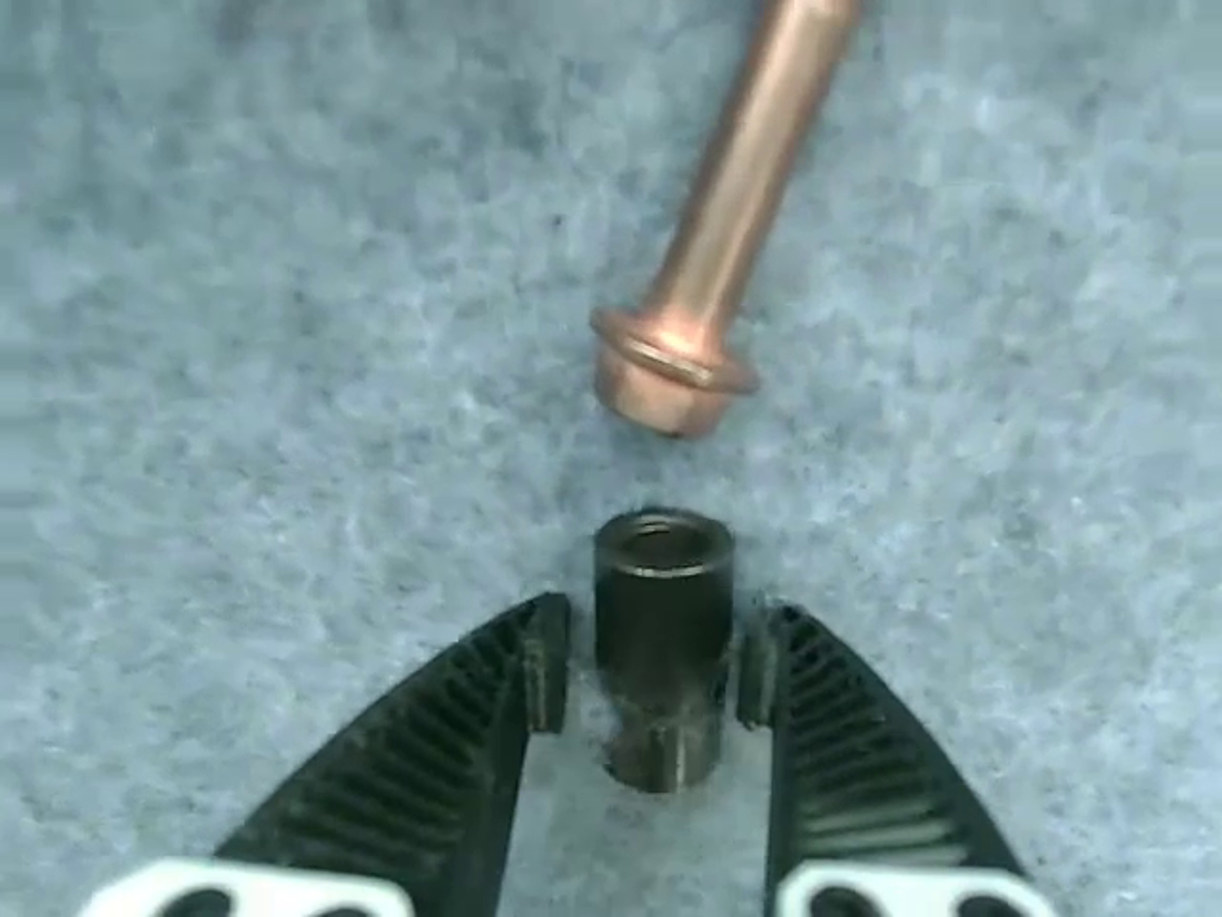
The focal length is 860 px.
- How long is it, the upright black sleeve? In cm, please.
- approximately 4 centimeters
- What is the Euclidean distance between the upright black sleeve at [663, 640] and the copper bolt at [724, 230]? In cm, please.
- approximately 5 centimeters
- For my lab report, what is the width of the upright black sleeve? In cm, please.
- approximately 2 centimeters
